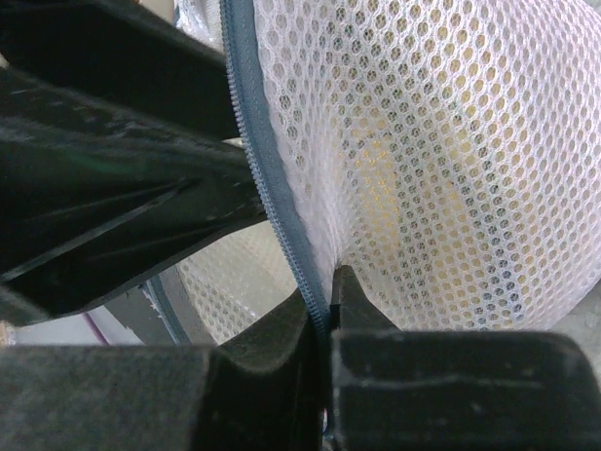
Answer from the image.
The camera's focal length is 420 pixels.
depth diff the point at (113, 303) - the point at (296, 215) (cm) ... 40.2
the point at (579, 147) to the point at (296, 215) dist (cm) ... 8.8
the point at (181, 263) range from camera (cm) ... 20.8
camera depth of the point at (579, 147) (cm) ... 11.6
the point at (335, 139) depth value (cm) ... 10.5
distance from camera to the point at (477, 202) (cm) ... 11.6
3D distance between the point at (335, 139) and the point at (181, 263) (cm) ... 12.7
